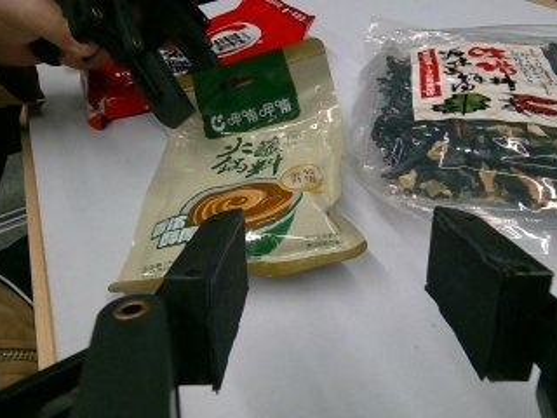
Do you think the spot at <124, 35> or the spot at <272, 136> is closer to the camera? the spot at <124, 35>
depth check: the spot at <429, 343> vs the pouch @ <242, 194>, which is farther the pouch @ <242, 194>
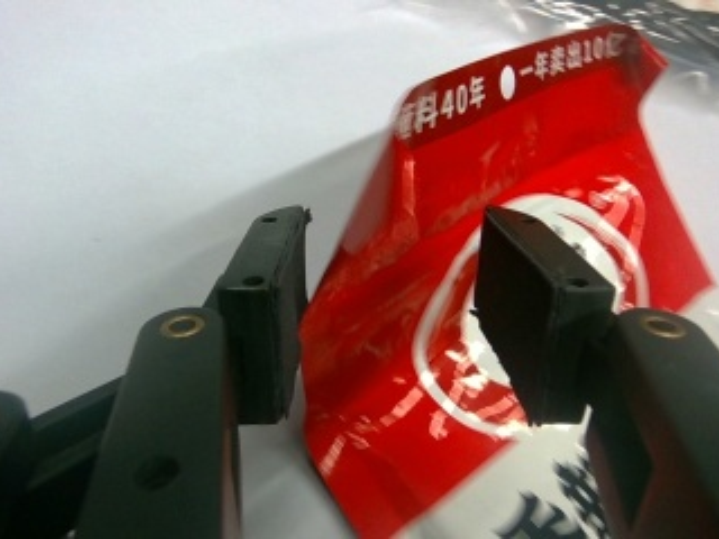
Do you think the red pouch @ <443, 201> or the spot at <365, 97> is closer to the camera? the red pouch @ <443, 201>
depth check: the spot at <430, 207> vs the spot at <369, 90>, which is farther the spot at <369, 90>
